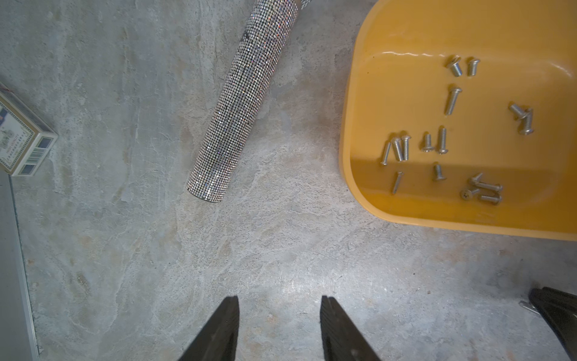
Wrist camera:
where's the small silver screw seen at (443, 149) from the tool tip, lateral vertical and depth
(Unit: millimetres) Number only. Use signs: + is right and down and forward.
Answer:
161, -29, 132
Fingertips to the glittery tube seen at (273, 16): how far? (Unit: millimetres) Number only.
Answer:
198
